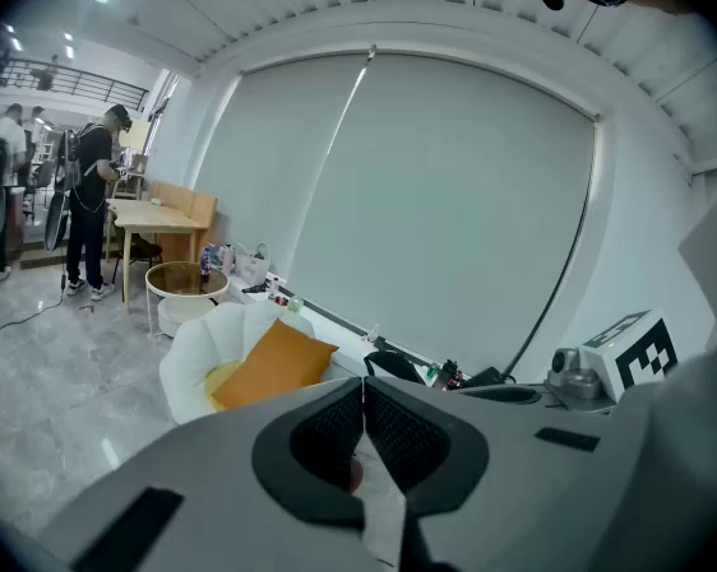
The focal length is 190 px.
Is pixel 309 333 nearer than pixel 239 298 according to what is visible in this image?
Yes

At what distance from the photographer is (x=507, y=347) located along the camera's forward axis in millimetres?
1062

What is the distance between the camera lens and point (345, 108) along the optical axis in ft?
3.683

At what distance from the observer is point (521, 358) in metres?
1.031

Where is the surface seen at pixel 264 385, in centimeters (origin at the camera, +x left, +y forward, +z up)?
(40.1, 72.3, -42.6)

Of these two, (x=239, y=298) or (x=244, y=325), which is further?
(x=239, y=298)

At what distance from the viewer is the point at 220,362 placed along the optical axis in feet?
2.869

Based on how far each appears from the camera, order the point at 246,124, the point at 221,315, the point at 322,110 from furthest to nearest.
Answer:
1. the point at 246,124
2. the point at 322,110
3. the point at 221,315

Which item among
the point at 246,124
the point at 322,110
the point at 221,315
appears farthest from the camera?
the point at 246,124

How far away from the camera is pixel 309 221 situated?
4.376ft

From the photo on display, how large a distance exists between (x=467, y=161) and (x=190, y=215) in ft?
7.781

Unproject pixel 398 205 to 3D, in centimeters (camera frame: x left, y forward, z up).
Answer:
(-24.9, 113.6, 50.0)

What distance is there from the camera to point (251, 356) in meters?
0.809

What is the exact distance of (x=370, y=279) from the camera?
1.270 meters

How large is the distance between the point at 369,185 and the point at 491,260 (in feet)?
2.937

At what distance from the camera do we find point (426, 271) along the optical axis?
3.788 ft

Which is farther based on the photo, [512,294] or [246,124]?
[246,124]

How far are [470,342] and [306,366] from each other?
1017mm

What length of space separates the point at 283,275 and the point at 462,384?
157.0 centimetres

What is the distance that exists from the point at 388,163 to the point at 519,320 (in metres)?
1.309

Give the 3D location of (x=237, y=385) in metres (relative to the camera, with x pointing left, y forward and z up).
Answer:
(0.524, 0.703, -0.433)

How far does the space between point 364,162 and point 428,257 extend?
2.468 ft

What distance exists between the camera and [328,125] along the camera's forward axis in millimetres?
1184
